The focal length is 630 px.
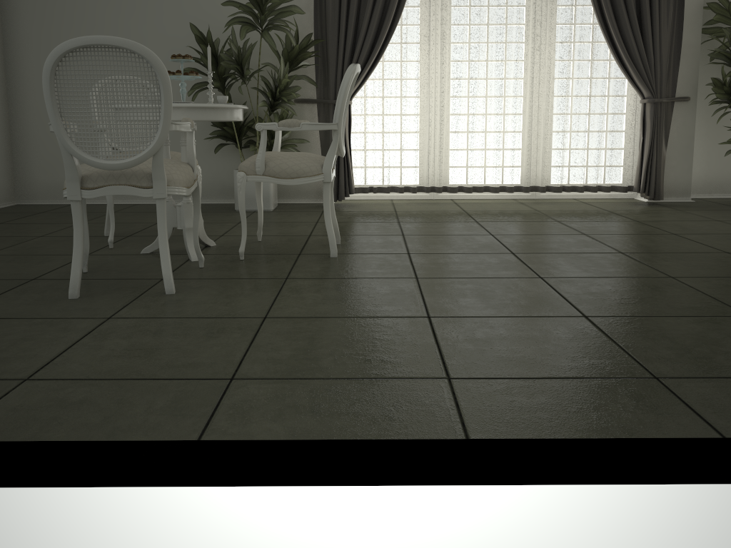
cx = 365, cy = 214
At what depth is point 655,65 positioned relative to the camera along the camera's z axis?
5.53 meters

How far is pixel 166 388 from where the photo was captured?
5.66 feet

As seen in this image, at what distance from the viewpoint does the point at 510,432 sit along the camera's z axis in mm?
1470

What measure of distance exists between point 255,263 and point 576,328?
172 centimetres

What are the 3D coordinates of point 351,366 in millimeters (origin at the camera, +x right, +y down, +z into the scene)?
(-41, 453, 1879)

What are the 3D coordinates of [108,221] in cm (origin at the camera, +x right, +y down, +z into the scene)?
(-170, 5, 417)

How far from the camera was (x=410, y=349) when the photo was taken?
6.61 ft

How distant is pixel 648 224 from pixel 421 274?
2353 mm

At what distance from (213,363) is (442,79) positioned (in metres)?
4.33

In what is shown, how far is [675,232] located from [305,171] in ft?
8.45

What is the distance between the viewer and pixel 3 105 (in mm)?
5808

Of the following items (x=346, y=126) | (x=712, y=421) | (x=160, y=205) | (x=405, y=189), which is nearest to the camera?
(x=712, y=421)

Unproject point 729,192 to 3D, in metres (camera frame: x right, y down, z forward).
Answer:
(3.61, -0.22, 6.25)

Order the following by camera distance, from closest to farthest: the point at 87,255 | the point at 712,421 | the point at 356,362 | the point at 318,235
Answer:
1. the point at 712,421
2. the point at 356,362
3. the point at 87,255
4. the point at 318,235

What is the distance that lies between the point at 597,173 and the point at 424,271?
3.35 m

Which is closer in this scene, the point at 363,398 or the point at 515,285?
the point at 363,398

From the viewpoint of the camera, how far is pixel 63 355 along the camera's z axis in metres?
1.98

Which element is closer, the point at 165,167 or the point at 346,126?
the point at 165,167

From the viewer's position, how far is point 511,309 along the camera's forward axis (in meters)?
2.46

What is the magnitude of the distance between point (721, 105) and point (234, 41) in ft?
15.3

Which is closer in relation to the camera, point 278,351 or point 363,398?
point 363,398

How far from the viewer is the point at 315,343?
6.82 feet

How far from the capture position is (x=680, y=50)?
5567 mm
